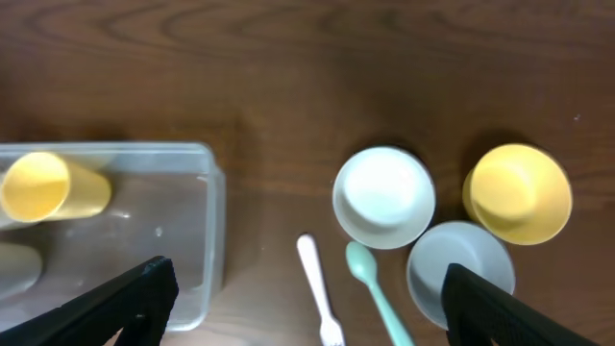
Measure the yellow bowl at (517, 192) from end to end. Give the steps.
Physical size ≈ 11.6 cm
Opposite edges: (491, 232), (551, 155)
Size in the image = √((551 - 491)² + (232 - 155)²) = 98 px
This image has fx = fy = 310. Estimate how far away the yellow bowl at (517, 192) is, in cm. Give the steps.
Depth = focal length · physical size / size in the image = 310 · 11.6 / 98 = 36.7 cm
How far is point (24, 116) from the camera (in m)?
0.437
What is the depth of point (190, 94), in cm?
44.0
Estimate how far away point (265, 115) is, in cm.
43.4
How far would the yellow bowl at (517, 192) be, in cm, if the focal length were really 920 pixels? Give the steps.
Depth = focal length · physical size / size in the image = 920 · 11.6 / 98 = 108.9 cm
